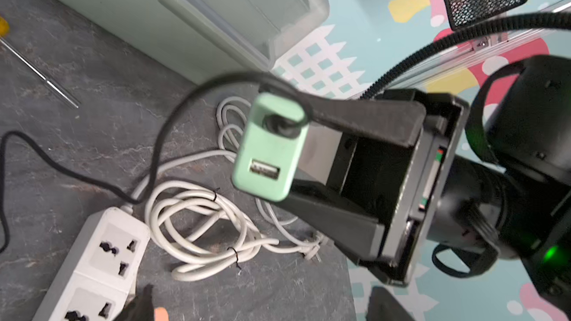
Input: What's the minimum gripper opening that fits around the mint-green wall adapter seen at <272, 140>? Use a full sentence.
Output: The span of the mint-green wall adapter seen at <272, 140> from edge to edge is 1.0 in.
Input: When you look at this picture and think about how far things are from the camera, which would you say is nearer, the mint-green wall adapter seen at <272, 140> or the white rectangular power strip seen at <88, 292>? Use a full sentence.
Output: From the camera's viewpoint, the closer of the mint-green wall adapter seen at <272, 140> and the white rectangular power strip seen at <88, 292> is the mint-green wall adapter.
Input: Could you work out the distance between the white rectangular power strip seen at <88, 292> and the mint-green wall adapter seen at <272, 140>? Use a full sentence.
Output: The white rectangular power strip seen at <88, 292> and the mint-green wall adapter seen at <272, 140> are 7.7 in apart.
